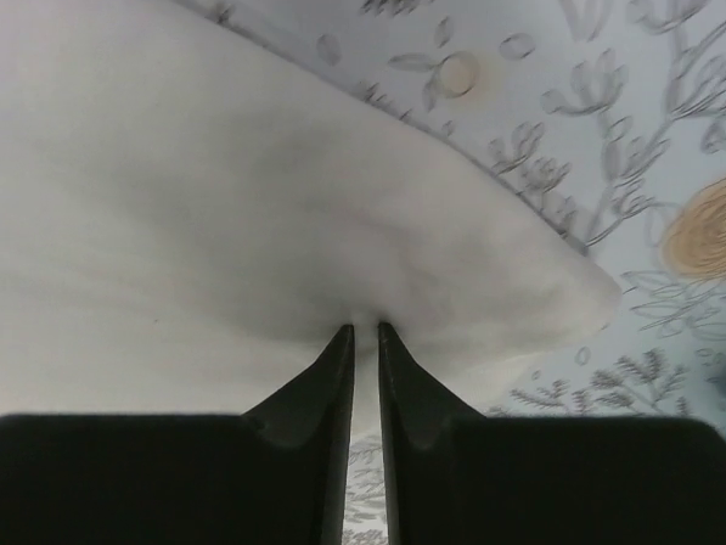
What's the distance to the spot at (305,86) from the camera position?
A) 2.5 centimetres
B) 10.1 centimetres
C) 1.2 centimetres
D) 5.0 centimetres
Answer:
B
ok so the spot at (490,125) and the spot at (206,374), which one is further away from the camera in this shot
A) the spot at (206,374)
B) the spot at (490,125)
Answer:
A
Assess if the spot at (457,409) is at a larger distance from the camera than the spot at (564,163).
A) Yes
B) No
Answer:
B
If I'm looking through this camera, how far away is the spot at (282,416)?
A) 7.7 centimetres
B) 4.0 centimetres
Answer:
A
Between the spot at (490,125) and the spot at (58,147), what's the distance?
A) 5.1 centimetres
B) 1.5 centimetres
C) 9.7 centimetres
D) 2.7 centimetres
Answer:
C
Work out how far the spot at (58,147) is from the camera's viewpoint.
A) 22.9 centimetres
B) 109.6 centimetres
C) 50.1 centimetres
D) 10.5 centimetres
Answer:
D
